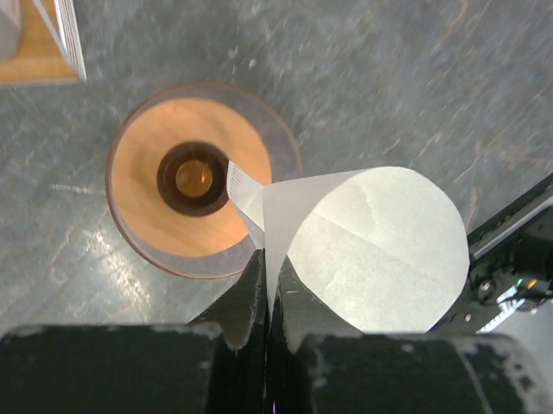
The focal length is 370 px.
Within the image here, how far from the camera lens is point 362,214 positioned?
134 mm

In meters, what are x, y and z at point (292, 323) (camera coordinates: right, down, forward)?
(0.003, 0.024, 0.075)

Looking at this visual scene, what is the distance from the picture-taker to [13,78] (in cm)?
35.3

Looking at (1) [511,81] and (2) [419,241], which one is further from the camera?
(1) [511,81]

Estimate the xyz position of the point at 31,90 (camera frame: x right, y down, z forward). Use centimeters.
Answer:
(-24.3, -11.6, 36.5)

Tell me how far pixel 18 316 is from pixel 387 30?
544 millimetres

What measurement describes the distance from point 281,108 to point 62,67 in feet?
0.763

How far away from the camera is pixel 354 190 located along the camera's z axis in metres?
0.132

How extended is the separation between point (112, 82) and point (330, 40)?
0.259m

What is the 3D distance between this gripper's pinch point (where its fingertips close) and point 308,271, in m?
0.020

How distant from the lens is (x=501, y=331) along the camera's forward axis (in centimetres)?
59.0

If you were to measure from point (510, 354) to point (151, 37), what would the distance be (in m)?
0.439

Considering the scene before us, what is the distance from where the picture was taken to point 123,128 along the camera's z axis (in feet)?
0.885

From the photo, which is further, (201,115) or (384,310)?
(201,115)

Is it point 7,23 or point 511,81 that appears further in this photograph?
point 511,81

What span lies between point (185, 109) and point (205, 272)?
12.6cm

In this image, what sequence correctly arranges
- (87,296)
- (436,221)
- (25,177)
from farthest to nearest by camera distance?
(87,296) → (25,177) → (436,221)

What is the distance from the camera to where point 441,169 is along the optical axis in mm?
527

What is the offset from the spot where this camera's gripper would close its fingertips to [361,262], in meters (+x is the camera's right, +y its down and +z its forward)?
(0.034, 0.001, -0.013)

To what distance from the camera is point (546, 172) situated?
592 mm

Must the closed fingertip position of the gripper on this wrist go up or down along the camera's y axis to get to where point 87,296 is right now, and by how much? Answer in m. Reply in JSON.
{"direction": "down", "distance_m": 0.078}

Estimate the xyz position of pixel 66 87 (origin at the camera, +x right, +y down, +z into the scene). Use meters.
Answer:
(-0.213, -0.121, 0.375)

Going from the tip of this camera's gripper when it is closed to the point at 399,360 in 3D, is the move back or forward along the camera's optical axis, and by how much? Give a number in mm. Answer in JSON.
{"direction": "back", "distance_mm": 117}

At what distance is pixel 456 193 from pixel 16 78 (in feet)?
1.816

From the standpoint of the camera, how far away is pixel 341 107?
471mm

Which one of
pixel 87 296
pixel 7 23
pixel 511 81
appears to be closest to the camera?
pixel 7 23

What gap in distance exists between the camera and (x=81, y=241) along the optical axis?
15.46 inches
